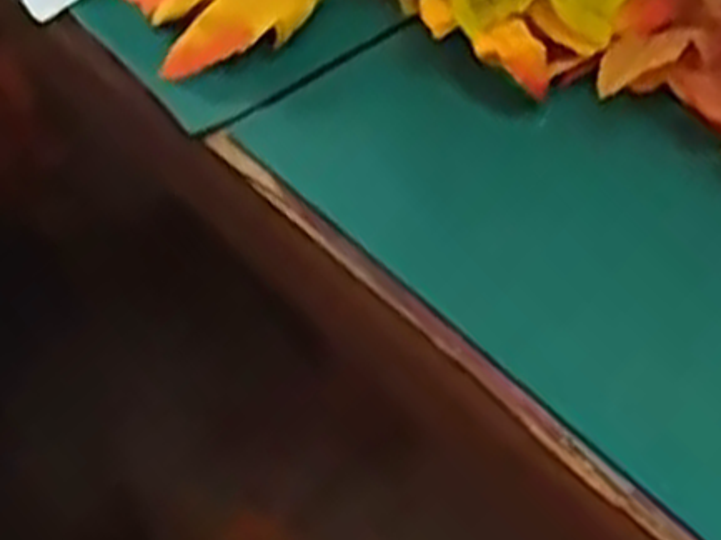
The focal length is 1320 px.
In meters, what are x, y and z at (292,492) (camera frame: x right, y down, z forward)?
(-0.059, 0.193, 1.140)

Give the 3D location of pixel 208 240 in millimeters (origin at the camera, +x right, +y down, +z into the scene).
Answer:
(-132, -25, 1138)

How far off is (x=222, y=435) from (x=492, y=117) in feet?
2.32

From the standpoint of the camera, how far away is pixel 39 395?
45.01 inches

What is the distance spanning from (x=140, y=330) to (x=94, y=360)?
50mm

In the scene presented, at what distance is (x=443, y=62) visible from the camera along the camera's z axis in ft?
1.64

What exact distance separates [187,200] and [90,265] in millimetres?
103

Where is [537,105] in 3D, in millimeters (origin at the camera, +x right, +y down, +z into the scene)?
(64, -60, 489)

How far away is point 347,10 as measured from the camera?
52.8 cm

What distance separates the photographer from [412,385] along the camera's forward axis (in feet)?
3.76

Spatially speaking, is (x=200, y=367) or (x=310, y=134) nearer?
(x=310, y=134)

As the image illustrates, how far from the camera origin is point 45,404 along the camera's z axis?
114.5 centimetres

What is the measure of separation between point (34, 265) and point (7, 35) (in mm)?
207

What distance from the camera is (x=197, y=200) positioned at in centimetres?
112.9

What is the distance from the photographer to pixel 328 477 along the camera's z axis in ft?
3.77

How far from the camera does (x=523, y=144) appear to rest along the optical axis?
49.0 centimetres

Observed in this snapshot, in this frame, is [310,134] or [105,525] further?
[105,525]

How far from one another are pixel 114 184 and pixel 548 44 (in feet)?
2.23

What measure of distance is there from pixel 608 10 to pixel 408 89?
7.7 centimetres

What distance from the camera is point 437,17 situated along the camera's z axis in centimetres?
50.1

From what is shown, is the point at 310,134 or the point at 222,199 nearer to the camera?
the point at 310,134
